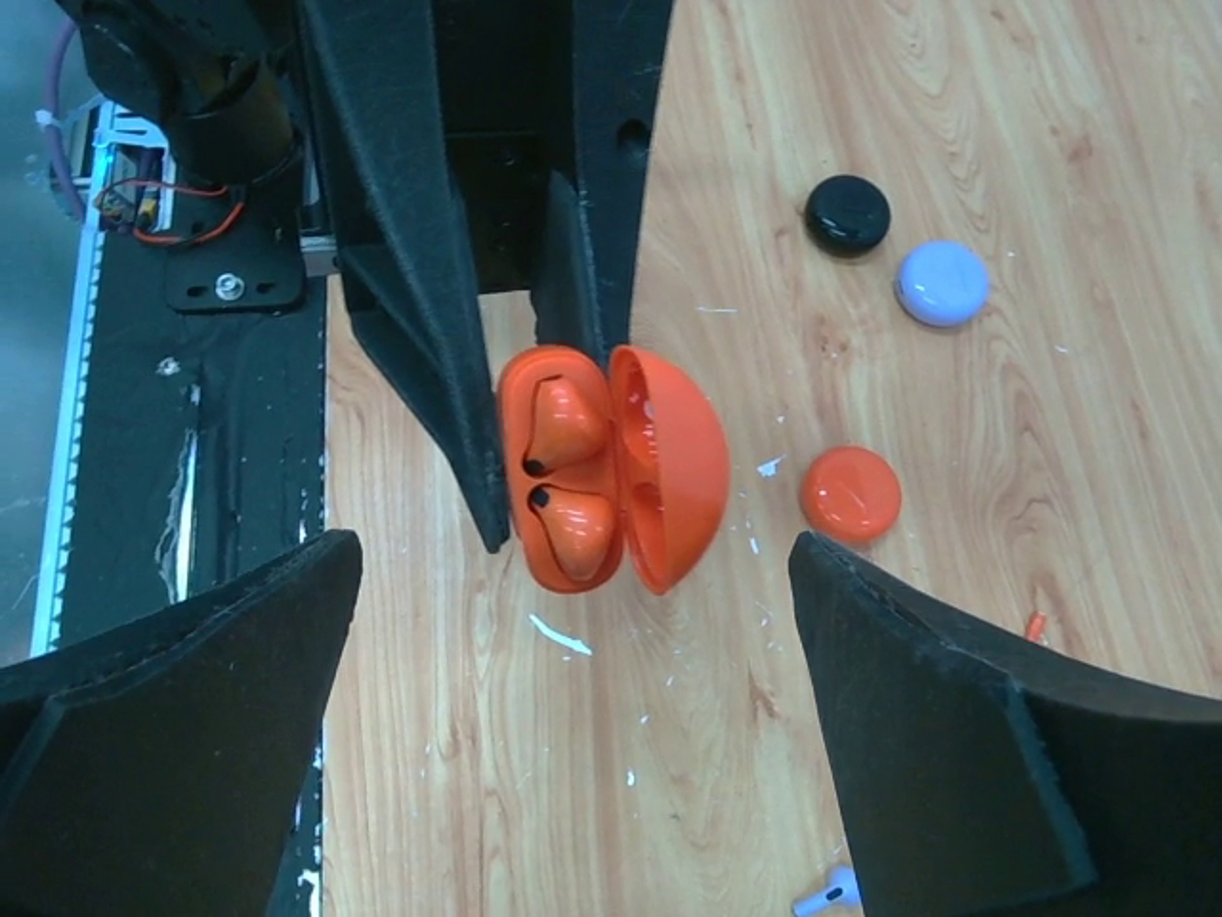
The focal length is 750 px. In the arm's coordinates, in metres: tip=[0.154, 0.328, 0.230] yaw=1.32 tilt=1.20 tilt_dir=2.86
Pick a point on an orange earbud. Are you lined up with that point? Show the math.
Orange earbud: pixel (579, 520)
Where the gripper would land if it went straight down: (573, 551)
Offset right in the image: about 0.000 m
Offset up in the image: about 0.003 m
Image right, in the arm's axes = (cos(yaw), sin(yaw)) = (cos(1.32), sin(1.32)) = (0.248, 0.969)
Image up, in the arm's axes = (-sin(yaw), cos(yaw)) = (-0.969, 0.248)
Move = offset right * image right + offset up * image up = 0.000 * (0.248, 0.969) + 0.003 * (-0.969, 0.248) = (-0.003, 0.001) m
Target = tip + move = (0.154, 0.328) + (-0.003, 0.001) = (0.151, 0.329) m
Length of the move = sqrt((-0.003)^2 + 0.001^2) = 0.003 m
Lined up (within 0.02 m)? 0.003 < 0.02, so yes
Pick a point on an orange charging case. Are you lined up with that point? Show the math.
Orange charging case: pixel (659, 472)
Where the gripper would land if it went straight down: (573, 551)
Offset right in the image: about 0.013 m
Offset up in the image: about 0.009 m
Image right, in the arm's axes = (cos(yaw), sin(yaw)) = (cos(1.32), sin(1.32)) = (0.248, 0.969)
Image up, in the arm's axes = (-sin(yaw), cos(yaw)) = (-0.969, 0.248)
Move = offset right * image right + offset up * image up = 0.013 * (0.248, 0.969) + 0.009 * (-0.969, 0.248) = (-0.005, 0.015) m
Target = tip + move = (0.154, 0.328) + (-0.005, 0.015) = (0.149, 0.343) m
Length of the move = sqrt((-0.005)^2 + 0.015^2) = 0.016 m
Lined up (within 0.02 m)? 0.016 < 0.02, so yes
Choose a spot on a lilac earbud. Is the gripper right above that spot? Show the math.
Lilac earbud: pixel (837, 887)
Where the gripper would land if it went straight down: (573, 551)
Offset right in the image: about 0.128 m
Offset up in the image: about -0.105 m
Image right, in the arm's axes = (cos(yaw), sin(yaw)) = (cos(1.32), sin(1.32)) = (0.248, 0.969)
Image up, in the arm's axes = (-sin(yaw), cos(yaw)) = (-0.969, 0.248)
Move = offset right * image right + offset up * image up = 0.128 * (0.248, 0.969) + (-0.105) * (-0.969, 0.248) = (0.133, 0.098) m
Target = tip + move = (0.154, 0.328) + (0.133, 0.098) = (0.287, 0.426) m
Length of the move = sqrt(0.133^2 + 0.098^2) = 0.165 m
Lined up (within 0.02 m)? 0.165 >= 0.02, so no
